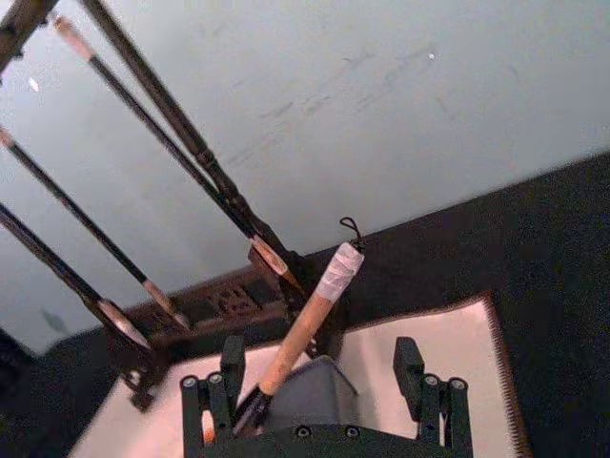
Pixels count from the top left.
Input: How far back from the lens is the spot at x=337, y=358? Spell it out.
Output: thirty-three centimetres
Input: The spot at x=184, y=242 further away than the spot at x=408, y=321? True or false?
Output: true
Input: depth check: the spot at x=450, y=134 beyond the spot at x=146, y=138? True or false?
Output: false
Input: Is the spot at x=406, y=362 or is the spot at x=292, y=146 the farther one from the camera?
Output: the spot at x=292, y=146
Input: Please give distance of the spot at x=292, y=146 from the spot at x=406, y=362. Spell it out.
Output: thirty-two centimetres
